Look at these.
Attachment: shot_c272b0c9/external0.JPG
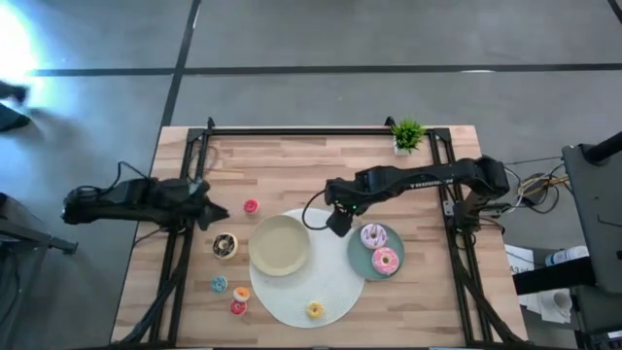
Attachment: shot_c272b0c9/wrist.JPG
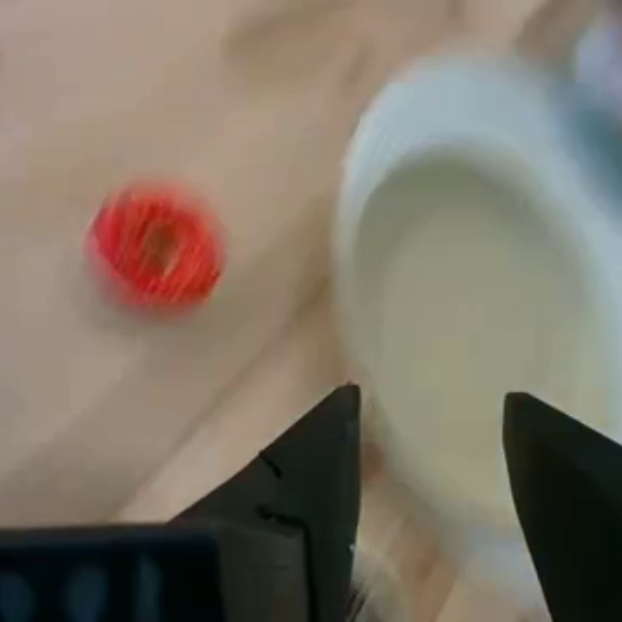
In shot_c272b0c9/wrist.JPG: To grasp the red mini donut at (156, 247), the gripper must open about 0.042 m.
